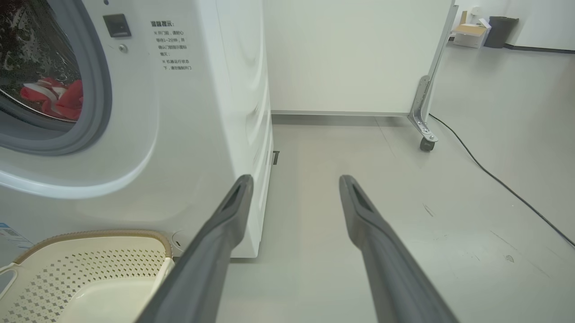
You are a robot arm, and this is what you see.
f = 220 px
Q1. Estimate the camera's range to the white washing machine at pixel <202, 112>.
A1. 24.3 cm

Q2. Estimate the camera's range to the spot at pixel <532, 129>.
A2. 89.9 cm

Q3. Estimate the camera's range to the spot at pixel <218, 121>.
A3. 25.0 cm

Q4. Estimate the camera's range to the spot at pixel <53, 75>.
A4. 32.3 cm

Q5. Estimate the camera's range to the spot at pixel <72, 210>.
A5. 35.7 cm

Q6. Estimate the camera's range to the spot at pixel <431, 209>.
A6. 58.7 cm

